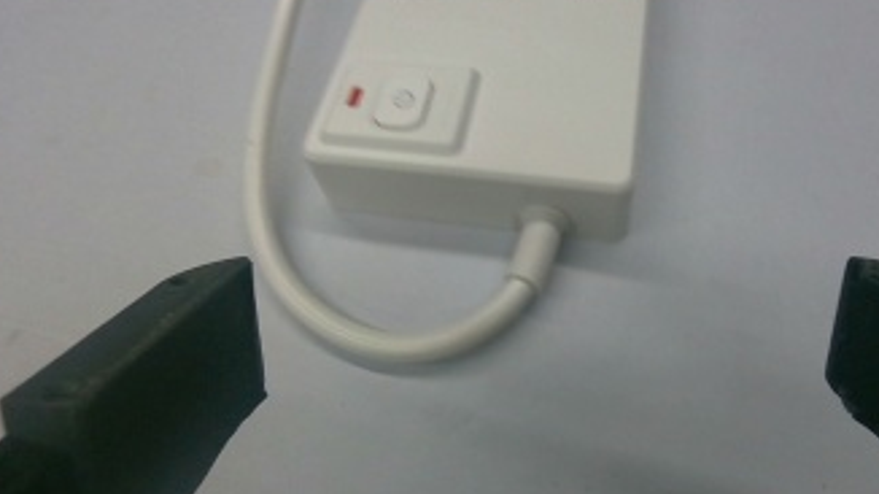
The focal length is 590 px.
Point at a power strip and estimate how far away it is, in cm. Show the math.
Pixel: (510, 66)
Edges: (343, 52), (639, 79)
Size in pixels = sqrt((639 - 343)^2 + (79 - 52)^2) = 297 px
Actual size: about 8.6 cm
Depth = focal length * actual size / size in pixels = 590 * 8.6 / 297 = 17.1 cm
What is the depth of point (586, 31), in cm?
17.4
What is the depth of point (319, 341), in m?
0.154
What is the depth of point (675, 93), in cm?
18.9
